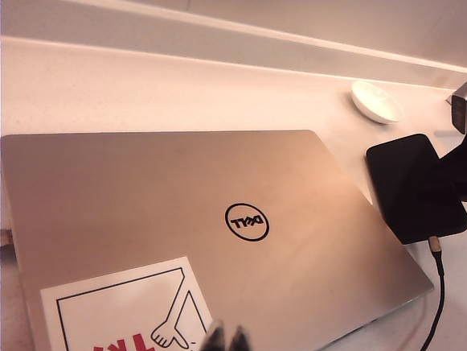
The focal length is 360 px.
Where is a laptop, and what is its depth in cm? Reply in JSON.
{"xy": [295, 262], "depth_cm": 30.2}
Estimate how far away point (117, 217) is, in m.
0.262
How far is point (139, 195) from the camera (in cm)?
28.2
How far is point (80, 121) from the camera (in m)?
0.336
